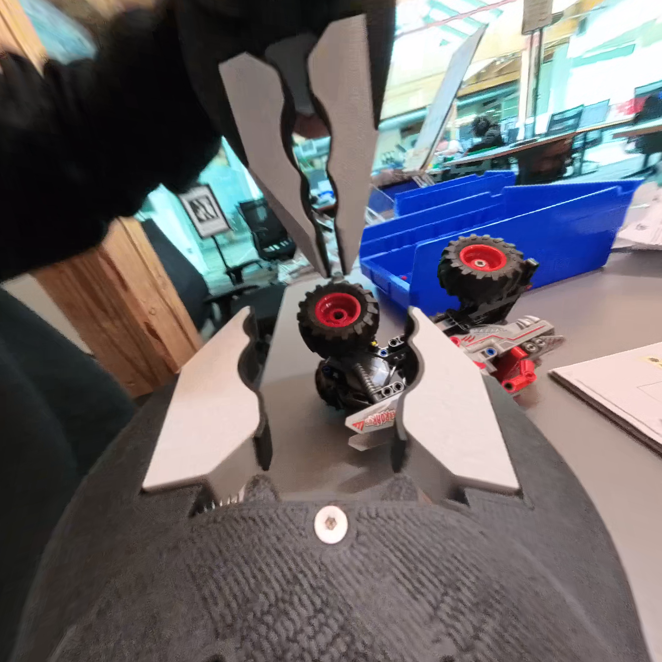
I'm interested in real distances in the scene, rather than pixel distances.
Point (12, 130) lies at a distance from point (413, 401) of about 0.328 m.
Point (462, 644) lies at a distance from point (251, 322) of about 0.109 m.
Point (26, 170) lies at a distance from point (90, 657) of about 0.317 m.
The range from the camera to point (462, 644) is 0.038 m.
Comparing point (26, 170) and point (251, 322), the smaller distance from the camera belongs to point (251, 322).
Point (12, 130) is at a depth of 0.202 m.
